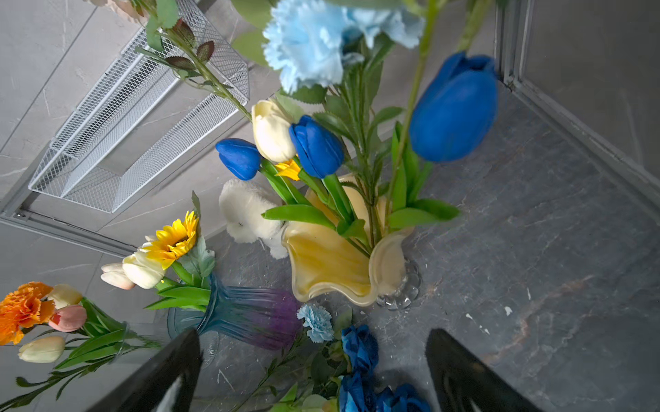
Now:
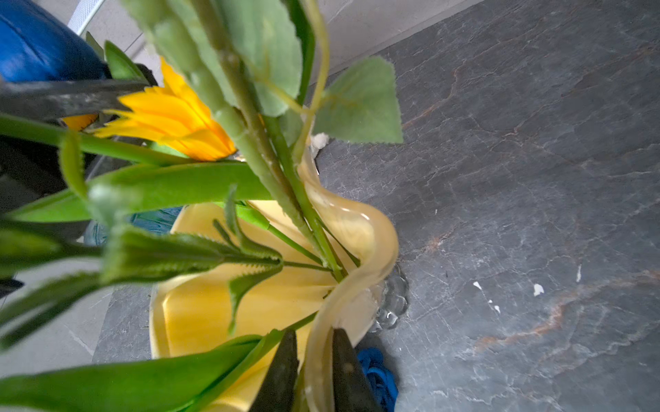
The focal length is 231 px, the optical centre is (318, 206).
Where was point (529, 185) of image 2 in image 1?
[481, 237]
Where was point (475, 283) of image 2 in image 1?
[467, 315]
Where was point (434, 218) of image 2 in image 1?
[426, 270]
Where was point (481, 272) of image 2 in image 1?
[468, 306]
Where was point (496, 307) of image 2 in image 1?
[486, 330]
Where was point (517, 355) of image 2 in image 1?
[510, 364]
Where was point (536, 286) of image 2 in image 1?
[506, 308]
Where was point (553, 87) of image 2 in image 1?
[477, 173]
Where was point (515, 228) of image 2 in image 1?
[481, 269]
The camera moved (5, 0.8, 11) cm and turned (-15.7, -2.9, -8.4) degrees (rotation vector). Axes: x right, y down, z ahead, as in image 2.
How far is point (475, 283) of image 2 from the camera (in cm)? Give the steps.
Match in image 1: (467, 315)
Lens distortion: small, but non-square pixels can throw off triangulation
Depth by eye ≈ 24.5 cm
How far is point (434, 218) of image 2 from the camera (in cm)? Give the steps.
Match in image 1: (426, 270)
Lens distortion: small
Without the rotation = (426, 270) rotated by (15.7, 2.9, 8.4) degrees = (429, 221)
Parallax in x = 429 - 434 = -5 px, too small to triangulate
Depth by eye ≈ 28.5 cm
